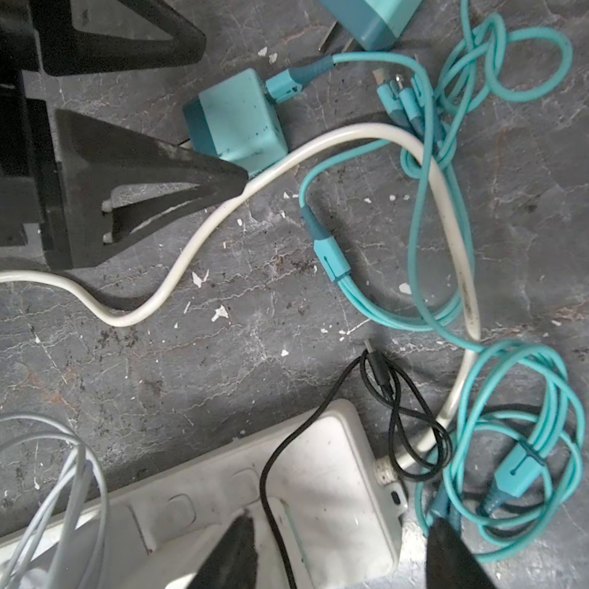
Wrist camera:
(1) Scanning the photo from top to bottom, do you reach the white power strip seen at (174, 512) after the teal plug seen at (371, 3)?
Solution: yes
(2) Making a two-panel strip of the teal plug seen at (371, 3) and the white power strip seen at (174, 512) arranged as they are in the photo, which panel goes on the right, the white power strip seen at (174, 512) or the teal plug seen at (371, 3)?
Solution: the teal plug
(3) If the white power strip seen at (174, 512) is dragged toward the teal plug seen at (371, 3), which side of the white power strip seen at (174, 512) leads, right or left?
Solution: right
